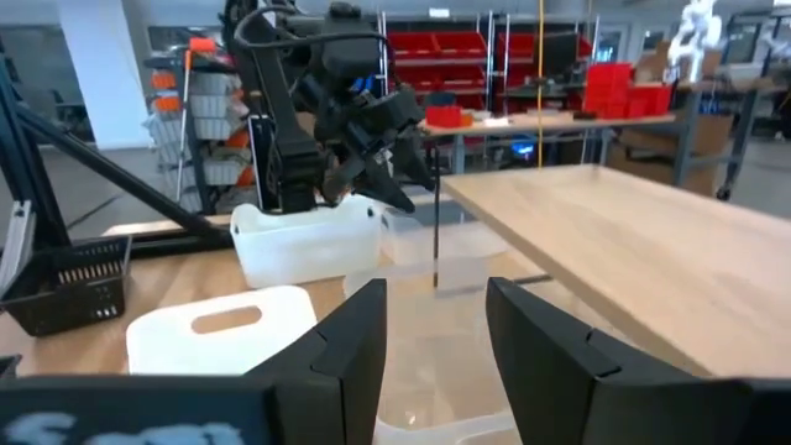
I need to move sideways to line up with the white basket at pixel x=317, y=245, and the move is 11.0 cm left.
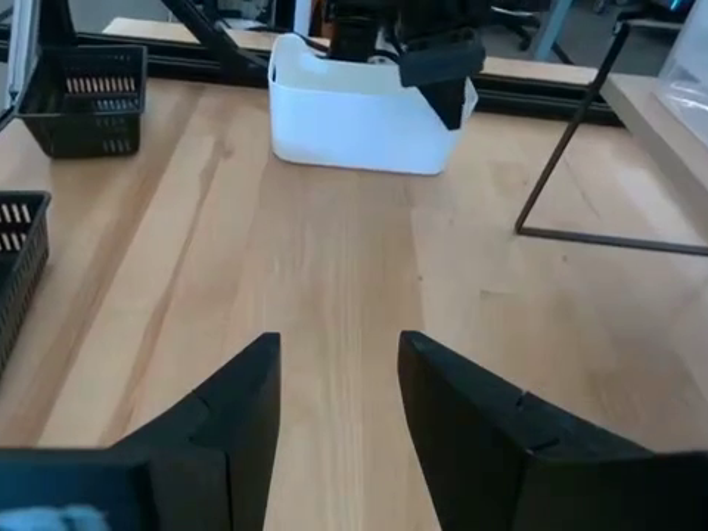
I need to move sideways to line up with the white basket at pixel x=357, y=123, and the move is 4.9 cm right.
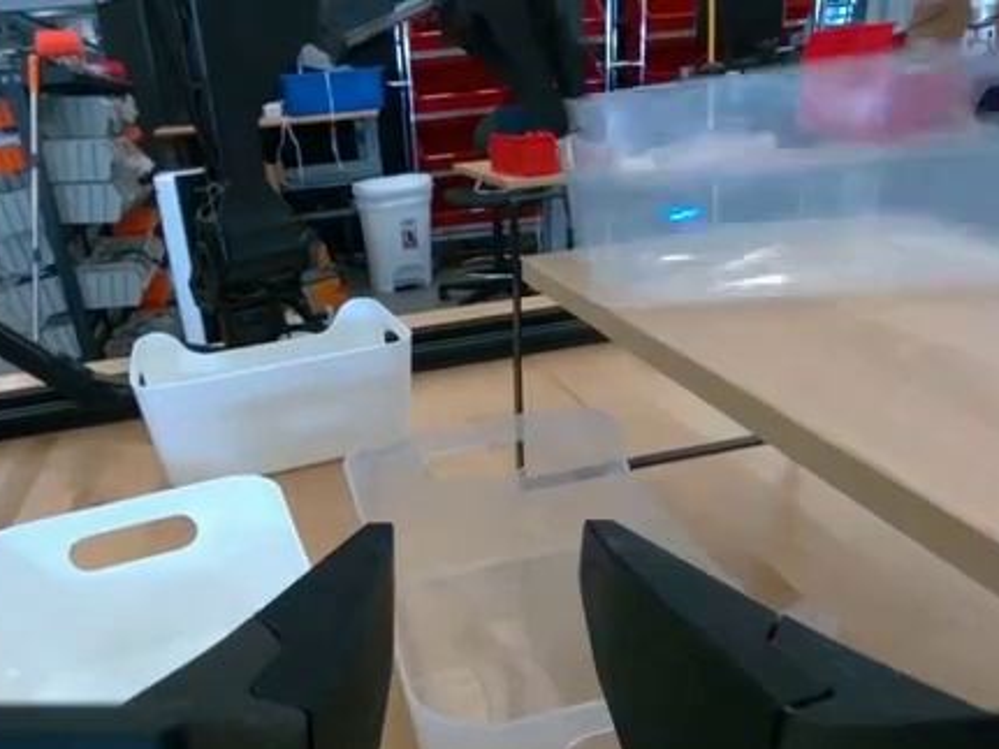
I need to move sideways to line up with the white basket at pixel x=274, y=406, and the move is 10.2 cm left.
